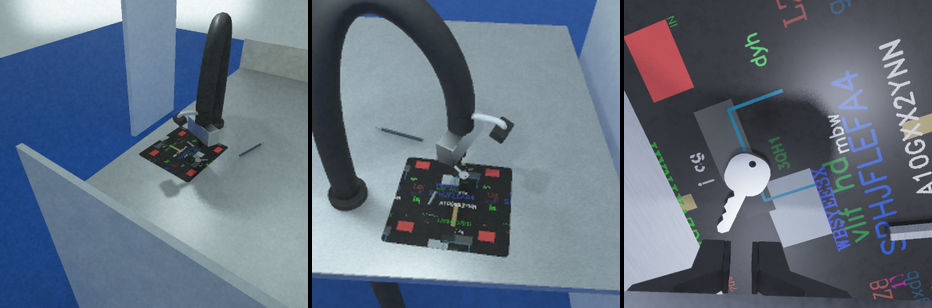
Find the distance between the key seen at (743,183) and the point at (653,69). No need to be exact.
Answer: It's about 8 centimeters.
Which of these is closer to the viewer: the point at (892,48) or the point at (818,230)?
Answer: the point at (892,48)
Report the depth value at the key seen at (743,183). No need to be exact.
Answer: I'd estimate 21 centimeters.
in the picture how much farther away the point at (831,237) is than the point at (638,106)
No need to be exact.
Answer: Depth difference is 3 centimeters.
